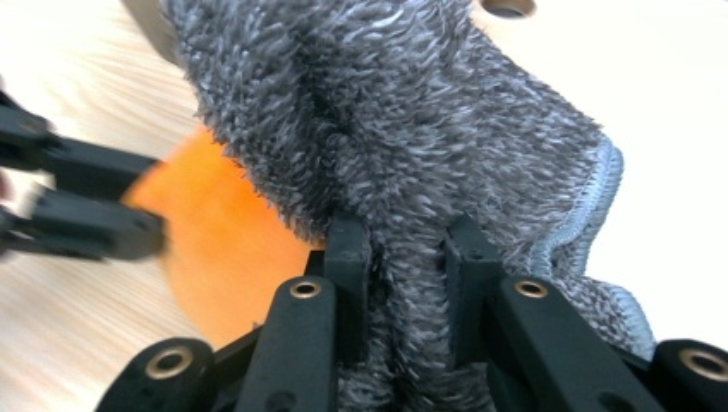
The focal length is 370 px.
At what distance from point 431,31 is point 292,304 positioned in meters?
0.06

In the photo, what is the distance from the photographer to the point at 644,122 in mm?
258

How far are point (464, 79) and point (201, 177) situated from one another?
0.09 metres

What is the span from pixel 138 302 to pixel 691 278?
293 mm

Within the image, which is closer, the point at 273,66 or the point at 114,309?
the point at 273,66

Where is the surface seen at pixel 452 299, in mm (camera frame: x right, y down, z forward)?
(20, 21, 82)

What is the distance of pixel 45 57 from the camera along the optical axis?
315 mm

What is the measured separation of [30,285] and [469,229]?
241 millimetres

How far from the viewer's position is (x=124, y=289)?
0.658 ft

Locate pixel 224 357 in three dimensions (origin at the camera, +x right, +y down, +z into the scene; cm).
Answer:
(-2.5, 2.7, 6.6)

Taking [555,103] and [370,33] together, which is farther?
[555,103]

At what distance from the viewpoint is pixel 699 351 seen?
58mm

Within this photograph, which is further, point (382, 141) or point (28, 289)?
point (28, 289)

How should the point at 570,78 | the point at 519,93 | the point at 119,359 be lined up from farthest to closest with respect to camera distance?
the point at 570,78 > the point at 119,359 > the point at 519,93

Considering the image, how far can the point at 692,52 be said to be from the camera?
29.9cm

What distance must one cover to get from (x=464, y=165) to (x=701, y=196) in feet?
0.74

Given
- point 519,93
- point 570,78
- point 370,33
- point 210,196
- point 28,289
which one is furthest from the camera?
point 570,78

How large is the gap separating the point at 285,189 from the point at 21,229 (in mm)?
82

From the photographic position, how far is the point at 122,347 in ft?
0.60

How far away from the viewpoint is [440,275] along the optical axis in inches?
3.41

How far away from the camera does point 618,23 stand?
1.059 feet

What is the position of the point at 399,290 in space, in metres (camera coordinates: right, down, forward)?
(0.008, 0.020, 0.086)

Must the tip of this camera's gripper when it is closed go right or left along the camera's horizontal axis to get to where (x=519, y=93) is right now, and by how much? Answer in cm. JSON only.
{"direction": "right", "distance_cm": 3.4}

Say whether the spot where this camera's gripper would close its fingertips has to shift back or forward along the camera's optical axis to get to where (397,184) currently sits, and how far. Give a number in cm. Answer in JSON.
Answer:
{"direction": "back", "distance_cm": 2.6}

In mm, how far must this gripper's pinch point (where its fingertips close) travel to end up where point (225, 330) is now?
60

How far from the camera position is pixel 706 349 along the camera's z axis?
0.06 m

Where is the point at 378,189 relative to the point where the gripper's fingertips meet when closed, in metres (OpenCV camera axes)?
(-0.005, -0.010, -0.022)
